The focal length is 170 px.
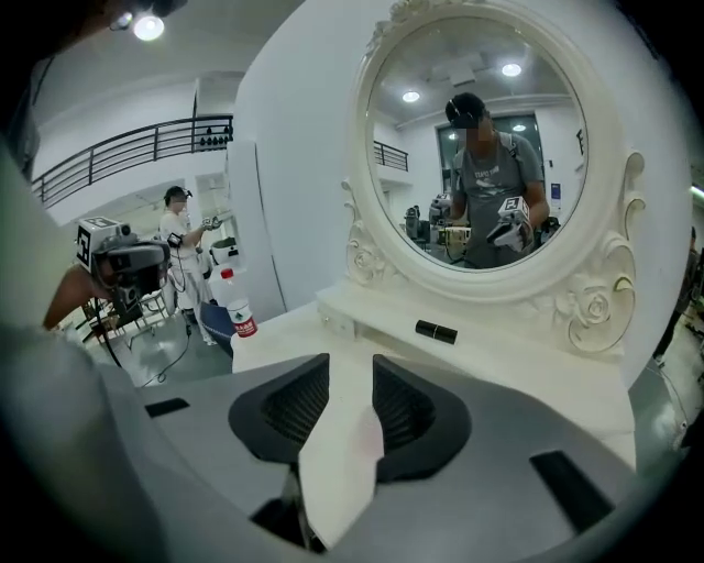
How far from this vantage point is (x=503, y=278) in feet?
0.75

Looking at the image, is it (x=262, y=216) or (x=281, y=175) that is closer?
(x=281, y=175)

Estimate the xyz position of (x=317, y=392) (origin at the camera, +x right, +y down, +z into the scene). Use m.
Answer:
(-0.022, 0.070, 0.090)

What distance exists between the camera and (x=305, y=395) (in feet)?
0.26

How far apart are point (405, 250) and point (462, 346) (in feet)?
0.75

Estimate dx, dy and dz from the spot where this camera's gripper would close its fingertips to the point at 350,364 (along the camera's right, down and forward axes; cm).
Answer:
(0.2, 13.7, 23.8)

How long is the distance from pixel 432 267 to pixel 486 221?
139 mm

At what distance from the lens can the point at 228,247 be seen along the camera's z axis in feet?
7.39

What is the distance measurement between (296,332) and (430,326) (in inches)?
14.42

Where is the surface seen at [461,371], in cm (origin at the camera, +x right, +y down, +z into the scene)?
(17.3, 14.8, 21.8)

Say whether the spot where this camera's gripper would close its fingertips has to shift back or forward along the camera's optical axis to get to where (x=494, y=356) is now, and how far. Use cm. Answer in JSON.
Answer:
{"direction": "forward", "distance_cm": 10.2}

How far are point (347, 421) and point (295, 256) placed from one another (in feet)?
2.94

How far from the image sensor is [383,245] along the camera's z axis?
398 mm

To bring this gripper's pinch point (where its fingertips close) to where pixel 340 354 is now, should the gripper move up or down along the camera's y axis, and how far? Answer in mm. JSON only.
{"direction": "down", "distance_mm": 128}

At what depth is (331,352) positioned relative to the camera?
0.38 metres

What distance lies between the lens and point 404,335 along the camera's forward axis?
0.982 feet

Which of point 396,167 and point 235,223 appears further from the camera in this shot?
point 235,223

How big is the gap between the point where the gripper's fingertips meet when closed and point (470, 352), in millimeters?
243

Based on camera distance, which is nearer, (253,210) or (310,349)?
(310,349)

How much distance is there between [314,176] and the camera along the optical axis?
57.6cm

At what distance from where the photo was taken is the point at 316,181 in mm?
575

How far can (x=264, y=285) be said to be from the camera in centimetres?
149.8

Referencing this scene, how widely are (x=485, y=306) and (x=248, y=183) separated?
174.3cm

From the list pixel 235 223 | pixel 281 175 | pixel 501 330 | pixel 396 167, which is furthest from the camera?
pixel 235 223

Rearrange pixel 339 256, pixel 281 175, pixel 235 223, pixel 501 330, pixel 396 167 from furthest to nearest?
pixel 235 223 → pixel 281 175 → pixel 339 256 → pixel 396 167 → pixel 501 330

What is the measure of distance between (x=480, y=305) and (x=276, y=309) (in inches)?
67.81

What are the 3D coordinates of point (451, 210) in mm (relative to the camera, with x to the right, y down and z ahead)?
(200, -137, 296)
